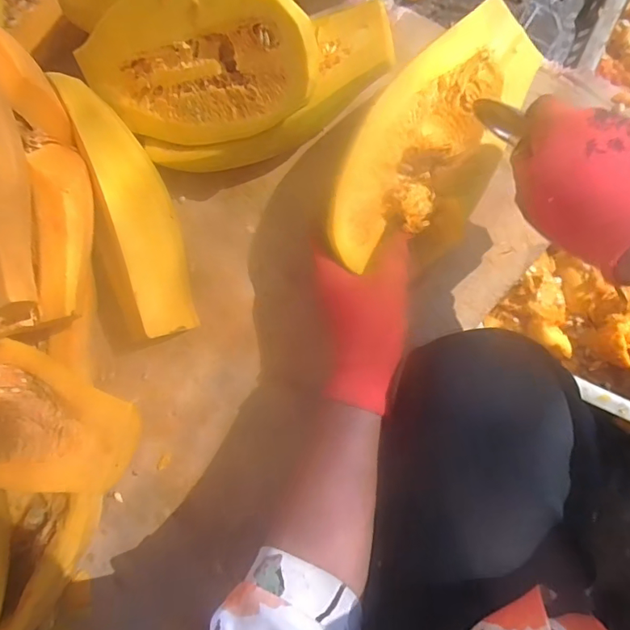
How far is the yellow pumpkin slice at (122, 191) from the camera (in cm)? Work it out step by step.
Edges: (77, 79), (151, 340)
Real size ≈ 22.5 cm
Size in pixels = √((151 - 77)² + (340 - 79)²) = 271 px
Focal length ≈ 480 px
Depth = focal length · real size / size in pixels = 480 · 22.5 / 271 = 39.9 cm
